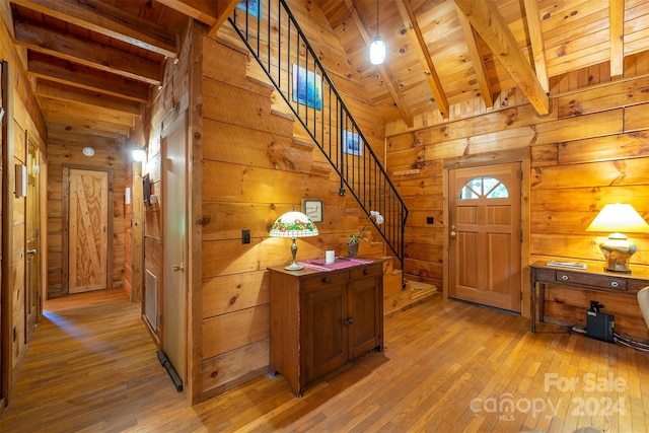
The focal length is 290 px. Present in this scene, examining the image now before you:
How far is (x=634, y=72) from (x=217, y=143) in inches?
162

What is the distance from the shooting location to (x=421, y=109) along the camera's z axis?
14.9ft

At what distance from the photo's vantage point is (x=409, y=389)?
2133mm

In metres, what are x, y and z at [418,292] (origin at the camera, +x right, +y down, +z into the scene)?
(1.35, 1.10, 4.15)

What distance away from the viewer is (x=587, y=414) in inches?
74.3

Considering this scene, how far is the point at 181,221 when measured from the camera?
214cm

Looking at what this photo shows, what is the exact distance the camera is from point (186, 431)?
1.73m

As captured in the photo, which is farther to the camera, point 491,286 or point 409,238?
point 409,238

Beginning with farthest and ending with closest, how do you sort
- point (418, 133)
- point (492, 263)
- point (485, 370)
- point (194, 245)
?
1. point (418, 133)
2. point (492, 263)
3. point (485, 370)
4. point (194, 245)

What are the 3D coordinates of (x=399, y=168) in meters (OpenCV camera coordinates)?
(1.28, -0.82, 4.92)

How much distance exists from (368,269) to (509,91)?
3.11 metres

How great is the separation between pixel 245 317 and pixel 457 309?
9.67 ft

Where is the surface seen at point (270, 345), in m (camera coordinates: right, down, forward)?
(-0.44, 1.05, 2.34)

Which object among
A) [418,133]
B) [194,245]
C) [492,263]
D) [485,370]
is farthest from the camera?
[418,133]

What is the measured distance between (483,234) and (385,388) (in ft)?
8.89

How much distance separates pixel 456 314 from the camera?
3.68 m

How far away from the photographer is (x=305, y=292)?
204cm

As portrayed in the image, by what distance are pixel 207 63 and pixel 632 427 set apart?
11.8 ft

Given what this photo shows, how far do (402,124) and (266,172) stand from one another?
3.32 m

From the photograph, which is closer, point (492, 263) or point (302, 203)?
point (302, 203)

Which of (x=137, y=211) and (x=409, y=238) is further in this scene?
(x=409, y=238)

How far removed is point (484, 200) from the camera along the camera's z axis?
394 cm

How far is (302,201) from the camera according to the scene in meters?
2.53
